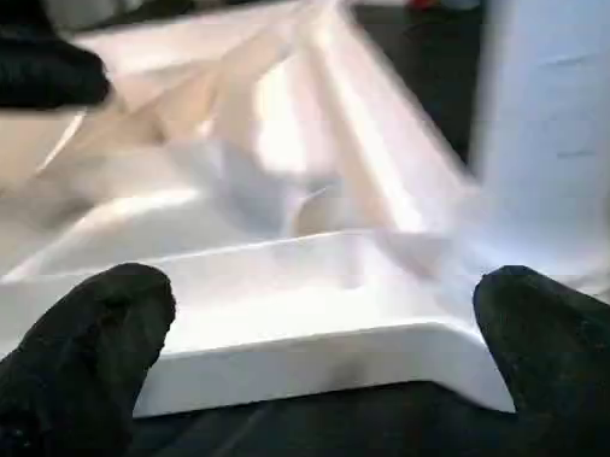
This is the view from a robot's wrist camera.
Compared to point 228,423, how much farther from the lens is point 306,4 in millimeters? -> 369 millimeters
Depth check: which is nearer the camera, point 148,37 or point 133,100? -> point 133,100
Looking at this photo, is point 59,438 or point 259,449 farther from where the picture was taken? -> point 259,449
How far into the scene is point 187,444, counting from the camera in millimeters? -> 169 millimeters
Estimate the distance that separates point 228,423 and point 59,438. [millimeters] -> 123 millimeters
